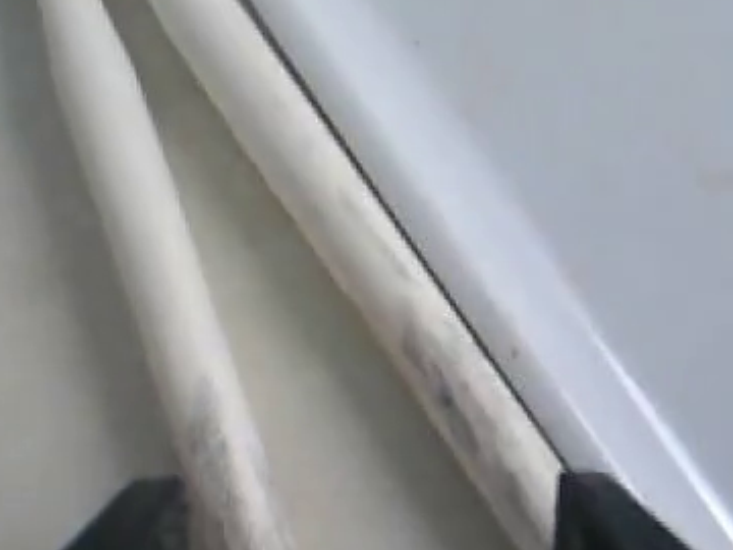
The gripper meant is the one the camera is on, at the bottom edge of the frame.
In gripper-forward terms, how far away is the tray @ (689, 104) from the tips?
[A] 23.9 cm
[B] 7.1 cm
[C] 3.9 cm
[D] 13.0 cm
B
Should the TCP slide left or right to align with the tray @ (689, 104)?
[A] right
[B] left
A
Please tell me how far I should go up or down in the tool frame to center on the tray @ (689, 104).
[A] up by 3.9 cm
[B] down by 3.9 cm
A
